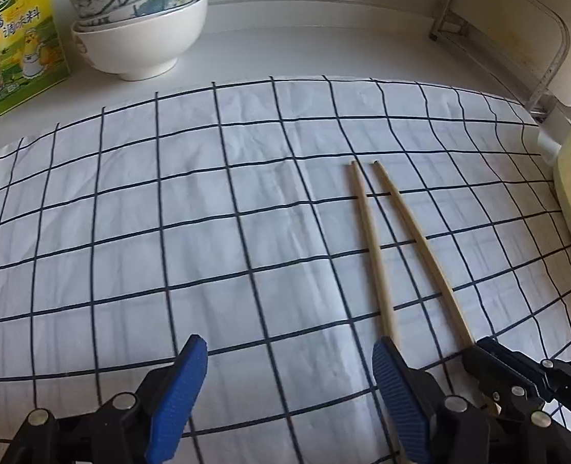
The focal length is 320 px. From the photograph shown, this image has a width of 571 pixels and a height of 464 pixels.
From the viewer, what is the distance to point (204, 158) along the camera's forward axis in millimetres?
208

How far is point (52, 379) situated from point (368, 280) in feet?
0.629

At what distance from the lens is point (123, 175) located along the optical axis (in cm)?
19.6

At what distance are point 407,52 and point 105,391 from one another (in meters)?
0.486

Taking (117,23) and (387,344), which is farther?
(117,23)

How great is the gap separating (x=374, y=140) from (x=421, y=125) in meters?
0.061

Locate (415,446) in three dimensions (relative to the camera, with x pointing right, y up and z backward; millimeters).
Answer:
(34, -56, -63)

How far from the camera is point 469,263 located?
189mm

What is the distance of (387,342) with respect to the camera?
106 mm

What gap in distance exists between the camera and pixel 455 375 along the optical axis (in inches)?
5.84

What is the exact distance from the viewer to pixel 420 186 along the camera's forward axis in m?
0.220

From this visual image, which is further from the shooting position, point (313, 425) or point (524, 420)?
point (313, 425)

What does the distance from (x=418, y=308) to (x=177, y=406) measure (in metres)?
0.142

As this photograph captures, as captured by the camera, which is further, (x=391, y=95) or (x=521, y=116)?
(x=521, y=116)

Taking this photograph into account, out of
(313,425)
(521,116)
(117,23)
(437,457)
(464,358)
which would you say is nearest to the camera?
(437,457)

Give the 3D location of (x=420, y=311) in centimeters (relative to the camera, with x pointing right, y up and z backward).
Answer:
(7.9, -4.5, -16.8)

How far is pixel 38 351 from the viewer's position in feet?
0.427

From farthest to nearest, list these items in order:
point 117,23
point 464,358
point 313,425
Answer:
point 117,23
point 464,358
point 313,425

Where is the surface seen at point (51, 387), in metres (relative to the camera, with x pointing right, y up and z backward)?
(-0.131, -0.082, -0.121)

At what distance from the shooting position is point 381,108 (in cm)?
25.1

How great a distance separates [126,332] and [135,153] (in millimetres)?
128

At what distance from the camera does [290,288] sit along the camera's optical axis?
0.546ft
